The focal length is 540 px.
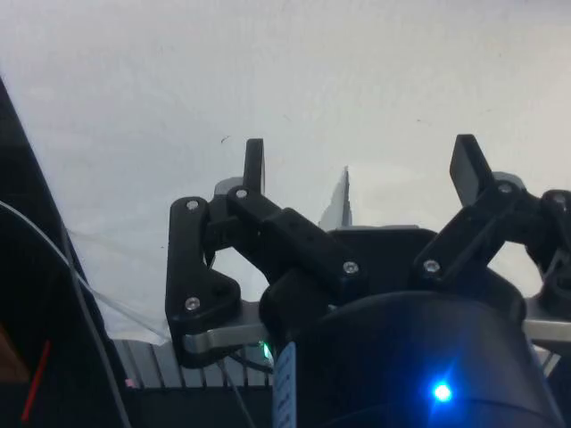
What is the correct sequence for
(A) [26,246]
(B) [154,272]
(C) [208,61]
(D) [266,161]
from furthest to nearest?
1. (A) [26,246]
2. (B) [154,272]
3. (D) [266,161]
4. (C) [208,61]

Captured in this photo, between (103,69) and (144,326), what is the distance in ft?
1.603

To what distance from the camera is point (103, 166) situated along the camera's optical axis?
2.228 feet

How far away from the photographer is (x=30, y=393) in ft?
5.590

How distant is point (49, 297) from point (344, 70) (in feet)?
4.714

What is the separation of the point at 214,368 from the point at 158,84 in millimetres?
608

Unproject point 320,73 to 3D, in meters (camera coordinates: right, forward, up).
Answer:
(0.036, 0.588, 0.162)

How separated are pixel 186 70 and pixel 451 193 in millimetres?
368

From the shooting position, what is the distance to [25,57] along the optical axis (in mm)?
578

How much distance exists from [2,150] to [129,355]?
0.684m

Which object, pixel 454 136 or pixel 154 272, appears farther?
pixel 154 272

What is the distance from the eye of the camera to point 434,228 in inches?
29.71

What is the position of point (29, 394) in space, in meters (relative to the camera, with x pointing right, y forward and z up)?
(-0.802, 1.704, -0.532)

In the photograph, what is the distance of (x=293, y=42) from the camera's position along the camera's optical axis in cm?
56.2

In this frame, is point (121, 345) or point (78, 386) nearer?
point (121, 345)

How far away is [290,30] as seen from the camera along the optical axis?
1.817 ft

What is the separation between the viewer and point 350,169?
67.9cm

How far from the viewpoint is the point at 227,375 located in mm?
1021

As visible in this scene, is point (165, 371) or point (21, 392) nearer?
point (165, 371)

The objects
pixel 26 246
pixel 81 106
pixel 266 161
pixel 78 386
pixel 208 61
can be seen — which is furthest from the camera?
pixel 78 386

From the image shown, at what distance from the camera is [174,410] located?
1140 millimetres

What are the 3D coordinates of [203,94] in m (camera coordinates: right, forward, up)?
(-0.093, 0.607, 0.144)

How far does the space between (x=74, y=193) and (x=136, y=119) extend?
0.156 meters
